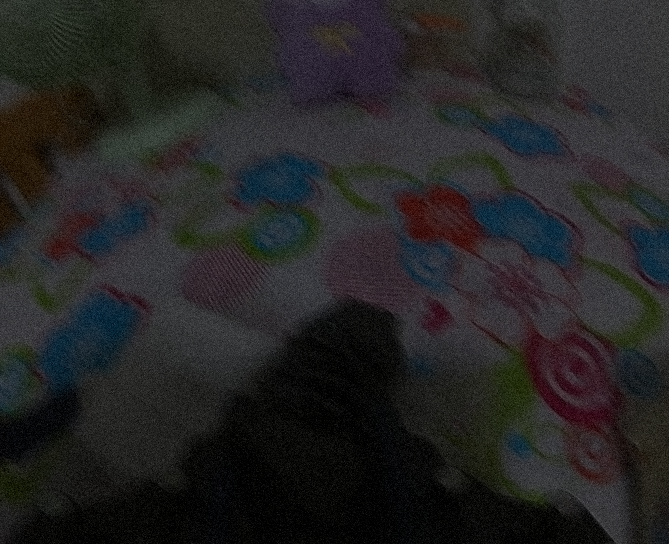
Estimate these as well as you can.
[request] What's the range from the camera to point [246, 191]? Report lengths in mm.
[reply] 278 mm.
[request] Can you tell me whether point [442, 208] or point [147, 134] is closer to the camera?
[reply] Point [442, 208].
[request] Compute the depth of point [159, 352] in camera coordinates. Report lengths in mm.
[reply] 144 mm.
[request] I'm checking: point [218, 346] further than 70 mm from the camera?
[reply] Yes.
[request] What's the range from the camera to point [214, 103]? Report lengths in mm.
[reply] 416 mm.
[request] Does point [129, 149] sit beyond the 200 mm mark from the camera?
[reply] Yes.
